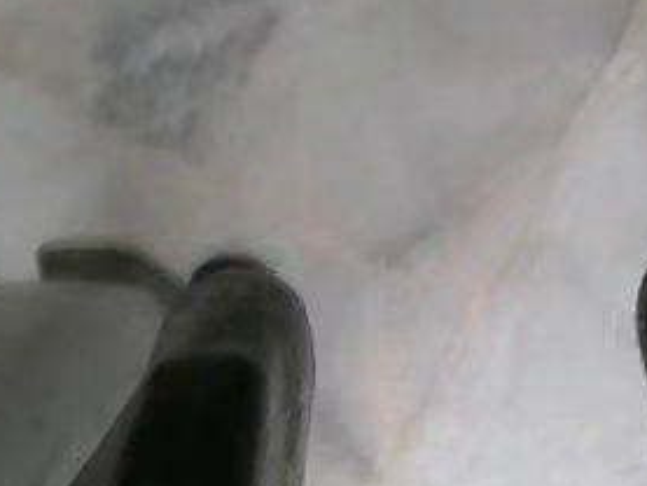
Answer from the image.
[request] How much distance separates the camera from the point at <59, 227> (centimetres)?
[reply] approximately 63.6 centimetres
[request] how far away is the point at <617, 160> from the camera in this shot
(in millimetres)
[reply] approximately 615 millimetres
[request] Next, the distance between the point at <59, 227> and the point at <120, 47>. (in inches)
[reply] approximately 4.9 inches
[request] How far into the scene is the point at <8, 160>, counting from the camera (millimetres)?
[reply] approximately 638 millimetres
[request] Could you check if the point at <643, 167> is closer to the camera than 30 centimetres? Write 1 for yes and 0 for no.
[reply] 0
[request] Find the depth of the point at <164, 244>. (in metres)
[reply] approximately 0.633 metres
